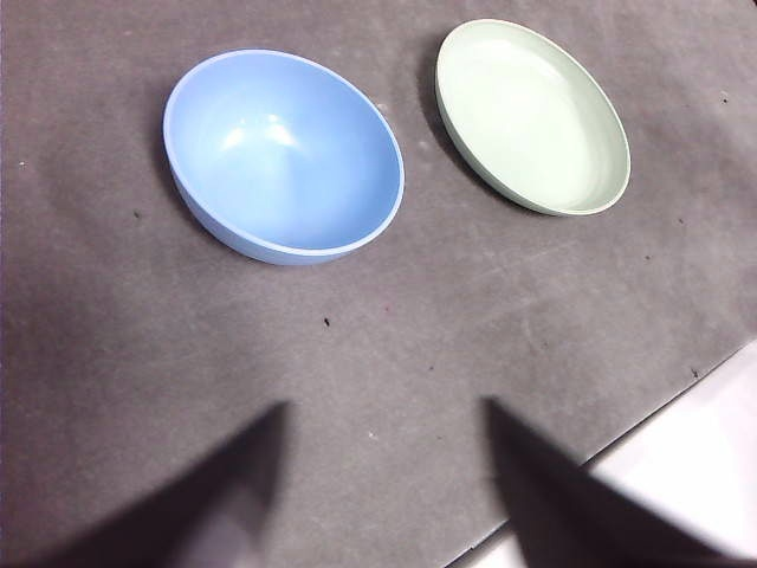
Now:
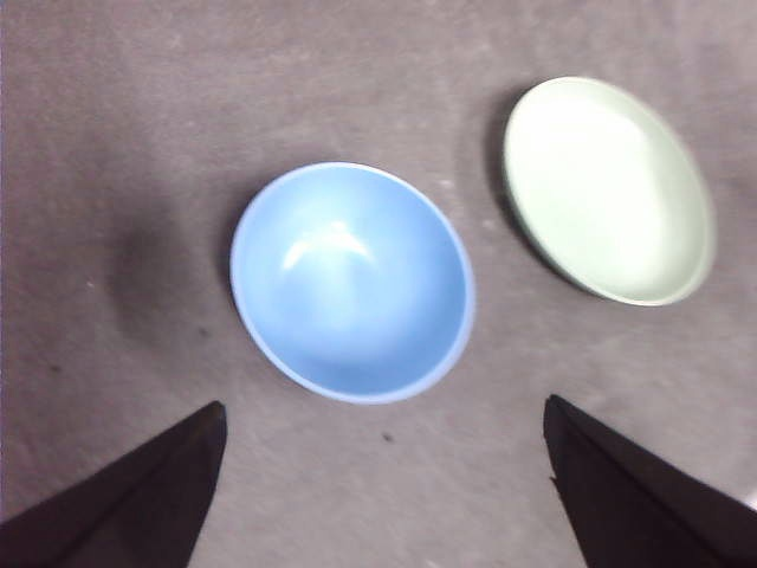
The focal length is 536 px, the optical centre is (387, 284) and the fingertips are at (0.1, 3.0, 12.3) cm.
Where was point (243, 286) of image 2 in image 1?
[175, 149]
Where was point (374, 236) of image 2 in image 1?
[309, 131]
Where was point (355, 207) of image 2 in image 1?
[290, 100]
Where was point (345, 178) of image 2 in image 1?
[279, 67]
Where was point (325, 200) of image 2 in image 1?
[260, 90]
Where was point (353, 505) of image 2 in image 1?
[292, 378]
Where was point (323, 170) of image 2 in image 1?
[257, 56]
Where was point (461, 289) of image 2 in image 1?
[395, 172]
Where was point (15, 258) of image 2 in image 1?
out of view
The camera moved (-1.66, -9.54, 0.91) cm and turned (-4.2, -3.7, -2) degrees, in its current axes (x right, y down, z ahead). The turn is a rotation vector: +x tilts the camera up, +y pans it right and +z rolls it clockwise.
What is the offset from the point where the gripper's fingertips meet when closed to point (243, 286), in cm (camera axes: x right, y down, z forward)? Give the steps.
Match in image 1: (175, 149)
Lens distortion: small
With the camera's turn undone = (175, 149) rotated by (4.2, 3.7, 2) degrees = (215, 103)
Shift in y = 103 - 286 = -183 px
Pixels from centre = 103 - 284 = -181 px
Depth = (focal length * move down - pixels from centre * move ahead) / shift = (536 * (-9.54) - (-181) * 0.91) / (-183) = (-5113.44 - (-164.71)) / (-183) = -4948.73 / (-183) = 27.0 cm
Right of the camera = (x - centre x) * depth / focal length = (243 - 387) * 27.0 / 536 = -7.3 cm
Down from the camera = (y - centre y) * depth / focal length = (286 - 284) * 27.0 / 536 = 0.1 cm
Offset = (right, down, depth) - fingertips = (-7.3, 0.1, 27.0) - (0.1, 3.0, 12.3) = (-7.4, -2.9, 14.7) cm
Between the fingers? no
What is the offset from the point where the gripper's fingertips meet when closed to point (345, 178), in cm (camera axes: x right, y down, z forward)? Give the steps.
Match in image 1: (279, 67)
Lens distortion: small
With the camera's turn undone = (279, 67) rotated by (4.2, 3.7, 2) degrees = (320, 19)
Shift in y = 19 - 178 = -159 px
Pixels from centre = 19 - 284 = -265 px
Depth = (focal length * move down - pixels from centre * move ahead) / shift = (536 * (-9.54) - (-265) * 0.91) / (-159) = (-5113.44 - (-241.15)) / (-159) = -4872.29 / (-159) = 30.6 cm
Right of the camera = (x - centre x) * depth / focal length = (345 - 387) * 30.6 / 536 = -2.4 cm
Down from the camera = (y - centre y) * depth / focal length = (178 - 284) * 30.6 / 536 = -6.1 cm
Offset = (right, down, depth) - fingertips = (-2.4, -6.1, 30.6) - (0.1, 3.0, 12.3) = (-2.5, -9.1, 18.3) cm
Between the fingers? no
